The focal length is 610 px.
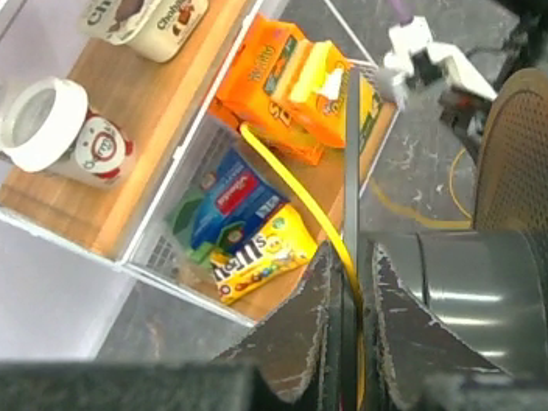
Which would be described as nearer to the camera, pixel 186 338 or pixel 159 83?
pixel 159 83

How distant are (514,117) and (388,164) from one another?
1.494 feet

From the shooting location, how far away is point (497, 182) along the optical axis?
23.2cm

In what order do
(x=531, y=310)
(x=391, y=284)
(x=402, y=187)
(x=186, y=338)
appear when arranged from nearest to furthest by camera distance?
1. (x=391, y=284)
2. (x=531, y=310)
3. (x=402, y=187)
4. (x=186, y=338)

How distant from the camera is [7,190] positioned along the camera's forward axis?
0.590 metres

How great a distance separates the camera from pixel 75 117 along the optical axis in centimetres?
44.2

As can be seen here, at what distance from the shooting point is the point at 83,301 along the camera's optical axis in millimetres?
809

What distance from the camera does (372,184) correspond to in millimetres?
669

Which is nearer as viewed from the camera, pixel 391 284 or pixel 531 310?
pixel 391 284

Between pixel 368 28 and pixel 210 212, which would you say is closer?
pixel 210 212

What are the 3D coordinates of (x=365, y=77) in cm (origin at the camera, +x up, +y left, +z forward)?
(14.3, -10.1, 66.6)

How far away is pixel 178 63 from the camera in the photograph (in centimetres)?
52.1

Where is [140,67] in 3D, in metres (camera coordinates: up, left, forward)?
(0.121, 0.114, 0.548)

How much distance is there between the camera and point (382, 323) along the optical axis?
0.094 meters

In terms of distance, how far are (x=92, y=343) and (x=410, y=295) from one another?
2.518 feet

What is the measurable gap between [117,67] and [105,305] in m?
0.364

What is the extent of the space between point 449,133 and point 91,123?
36.7 centimetres

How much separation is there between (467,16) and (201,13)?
0.337 m

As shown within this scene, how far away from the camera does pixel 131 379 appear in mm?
35

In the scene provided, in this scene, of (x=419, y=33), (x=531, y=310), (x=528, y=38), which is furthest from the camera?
(x=528, y=38)

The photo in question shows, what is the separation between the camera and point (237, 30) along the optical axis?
0.506m

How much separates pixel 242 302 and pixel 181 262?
8.3 cm

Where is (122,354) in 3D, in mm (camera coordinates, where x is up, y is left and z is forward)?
(-180, 181, 780)
